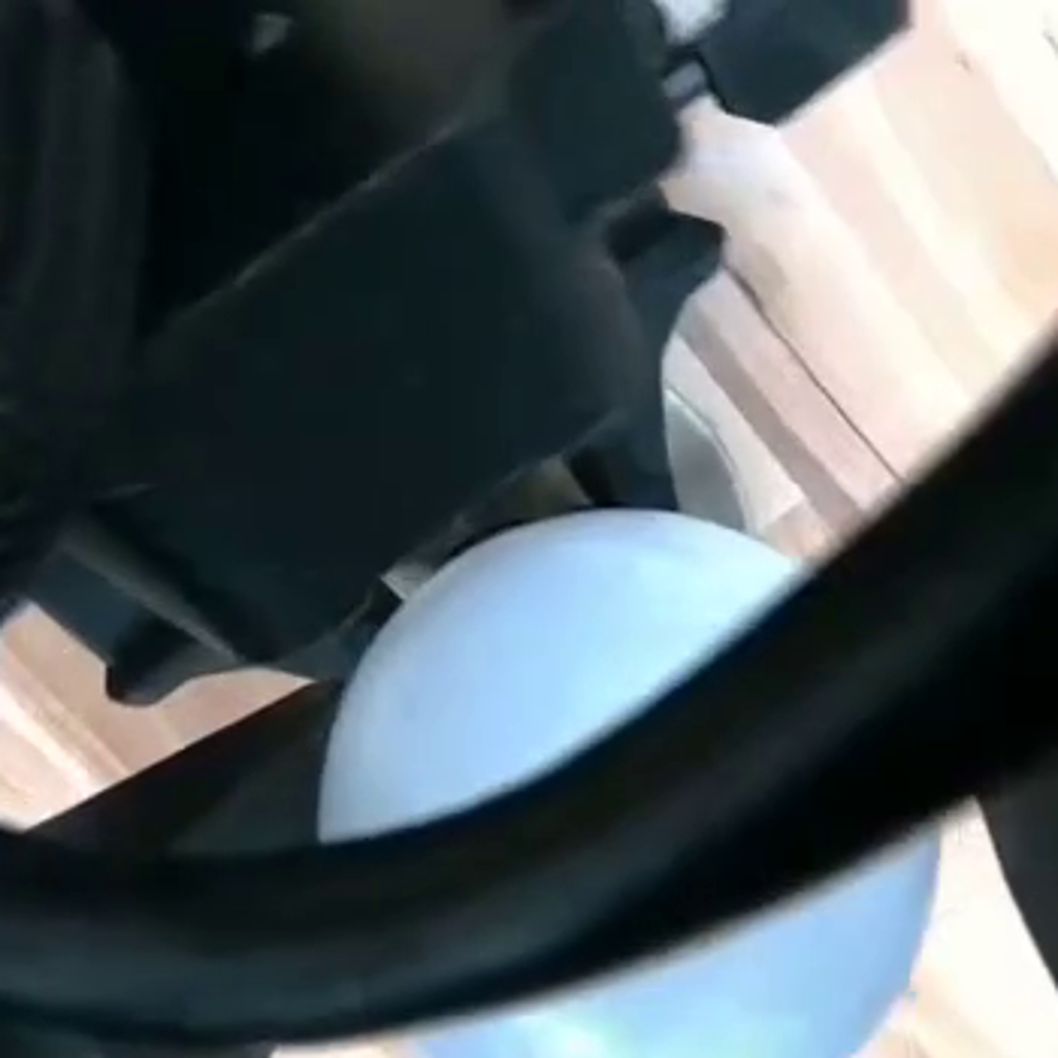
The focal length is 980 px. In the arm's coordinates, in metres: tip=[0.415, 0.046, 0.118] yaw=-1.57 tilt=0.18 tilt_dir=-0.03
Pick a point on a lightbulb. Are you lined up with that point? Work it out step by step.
Lightbulb: pixel (575, 615)
Where the gripper would land: (626, 541)
Offset right in the picture ≈ -0.011 m
Offset up in the picture ≈ 0.017 m (measured in the arm's xy plane; from this camera angle, the point appears below the landing spot)
Picture right, in the arm's axes = (cos(yaw), sin(yaw)) = (cos(-1.57), sin(-1.57)) = (0.001, -1.000)
Picture up, in the arm's axes = (-sin(yaw), cos(yaw)) = (1.000, 0.001)
Move = offset right × picture right + offset up × picture up = -0.011 × (0.001, -1.000) + 0.017 × (1.000, 0.001) = (0.017, 0.011) m
Goal = tip + move = (0.415, 0.046) + (0.017, 0.011) = (0.432, 0.057) m
Distance to move = √(0.017² + 0.011²) = 0.02025 m
Lined up (within 0.02 m)? 0.02025 ≥ 0.02, so no
